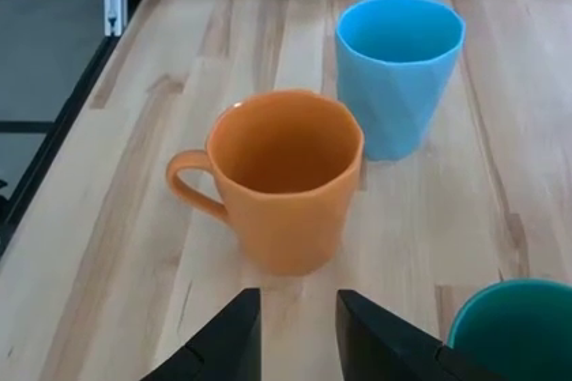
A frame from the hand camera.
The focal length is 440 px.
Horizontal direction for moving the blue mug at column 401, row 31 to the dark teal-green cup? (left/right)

right

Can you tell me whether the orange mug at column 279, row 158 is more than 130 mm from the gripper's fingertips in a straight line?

yep

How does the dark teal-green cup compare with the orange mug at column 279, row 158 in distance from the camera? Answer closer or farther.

closer

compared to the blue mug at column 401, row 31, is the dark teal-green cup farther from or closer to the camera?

closer

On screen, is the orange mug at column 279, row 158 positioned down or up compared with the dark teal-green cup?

up

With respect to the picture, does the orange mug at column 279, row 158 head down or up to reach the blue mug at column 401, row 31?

up

